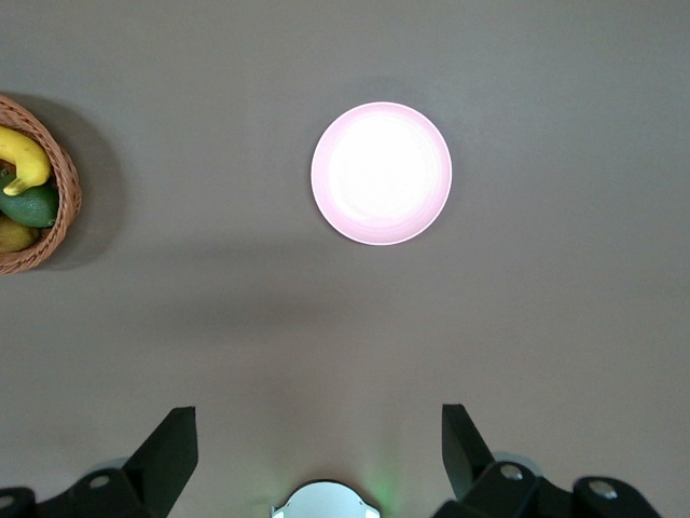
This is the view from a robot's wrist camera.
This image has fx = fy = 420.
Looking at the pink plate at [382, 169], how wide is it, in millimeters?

approx. 195 millimeters

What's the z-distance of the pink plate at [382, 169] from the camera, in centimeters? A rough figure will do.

approx. 60 centimeters

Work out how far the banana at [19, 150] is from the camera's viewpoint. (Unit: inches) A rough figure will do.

approx. 21 inches

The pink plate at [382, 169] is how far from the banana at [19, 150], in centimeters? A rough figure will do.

approx. 48 centimeters

